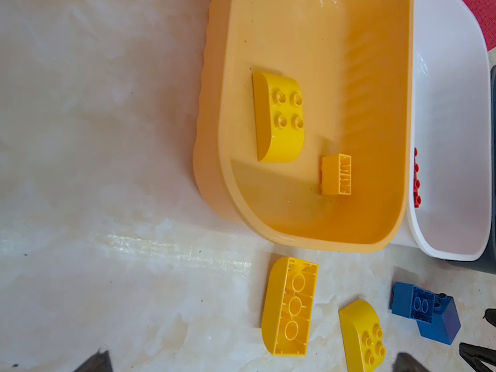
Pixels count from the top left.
If the image were spun half a turn in its own plane, would the upturned yellow brick seen at (x=288, y=306) lie to the right or left of the rounded yellow brick seen at (x=363, y=339)?
A. left
B. right
B
Mirror the photo across its vertical centre line. From the upturned yellow brick seen at (x=288, y=306), which way is the rounded yellow brick seen at (x=363, y=339) now, left or right?
A. left
B. right
A
